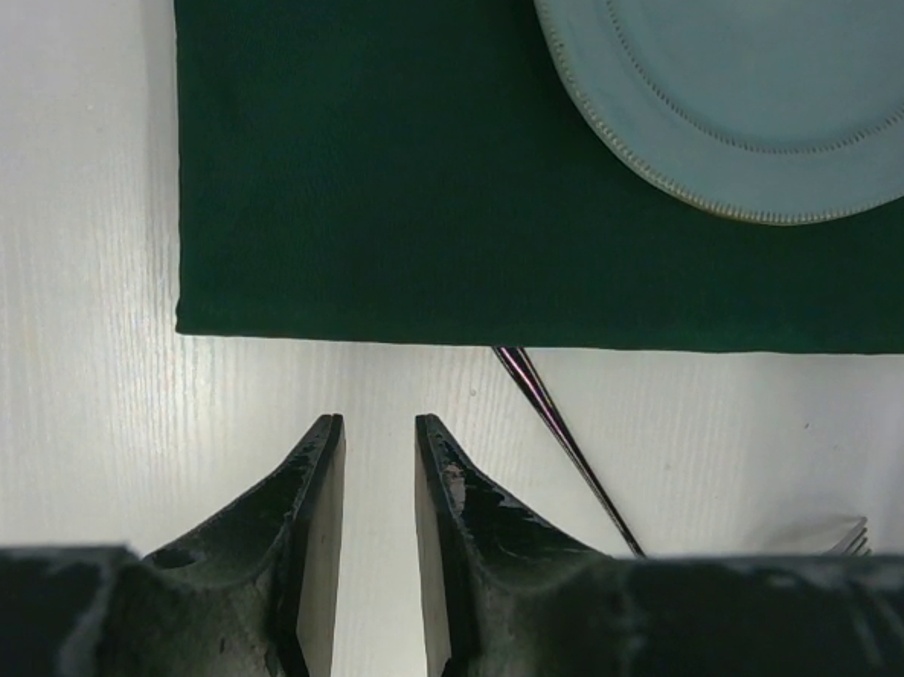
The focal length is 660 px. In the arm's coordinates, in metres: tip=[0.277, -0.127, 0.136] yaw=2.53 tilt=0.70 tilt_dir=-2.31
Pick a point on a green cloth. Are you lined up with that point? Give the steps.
Green cloth: at (415, 209)
Going straight down, the gripper lands at: (348, 338)
Offset right in the picture ≈ 0.027 m
Offset up in the picture ≈ 0.051 m
Picture right, in the arm's axes = (cos(yaw), sin(yaw)) = (cos(2.53), sin(2.53)) = (-0.819, 0.574)
Picture up, in the arm's axes = (-sin(yaw), cos(yaw)) = (-0.574, -0.819)
Move = offset right × picture right + offset up × picture up = 0.027 × (-0.819, 0.574) + 0.051 × (-0.574, -0.819) = (-0.051, -0.026) m
Goal = tip + move = (0.277, -0.127) + (-0.051, -0.026) = (0.226, -0.153) m
Length of the move = √((-0.051)² + (-0.026)²) = 0.057 m
Lined up (within 0.02 m)? 0.057 ≥ 0.02, so no
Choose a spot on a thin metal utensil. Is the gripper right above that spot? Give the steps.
Thin metal utensil: at (512, 357)
Going straight down, the gripper lands at: (348, 338)
Offset right in the picture ≈ 0.070 m
Offset up in the picture ≈ -0.012 m
Picture right, in the arm's axes = (cos(yaw), sin(yaw)) = (cos(2.53), sin(2.53)) = (-0.819, 0.574)
Picture up, in the arm's axes = (-sin(yaw), cos(yaw)) = (-0.574, -0.819)
Move = offset right × picture right + offset up × picture up = 0.070 × (-0.819, 0.574) + (-0.012) × (-0.574, -0.819) = (-0.050, 0.050) m
Goal = tip + move = (0.277, -0.127) + (-0.050, 0.050) = (0.227, -0.077) m
Length of the move = √((-0.050)² + 0.050²) = 0.071 m
Lined up (within 0.02 m)? 0.071 ≥ 0.02, so no
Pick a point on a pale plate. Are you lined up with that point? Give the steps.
Pale plate: at (787, 95)
Going straight down, the gripper lands at: (348, 338)
Offset right in the picture ≈ 0.173 m
Offset up in the picture ≈ 0.095 m
Picture right, in the arm's axes = (cos(yaw), sin(yaw)) = (cos(2.53), sin(2.53)) = (-0.819, 0.574)
Picture up, in the arm's axes = (-sin(yaw), cos(yaw)) = (-0.574, -0.819)
Move = offset right × picture right + offset up × picture up = 0.173 × (-0.819, 0.574) + 0.095 × (-0.574, -0.819) = (-0.196, 0.021) m
Goal = tip + move = (0.277, -0.127) + (-0.196, 0.021) = (0.081, -0.106) m
Length of the move = √((-0.196)² + 0.021²) = 0.197 m
Lined up (within 0.02 m)? 0.197 ≥ 0.02, so no
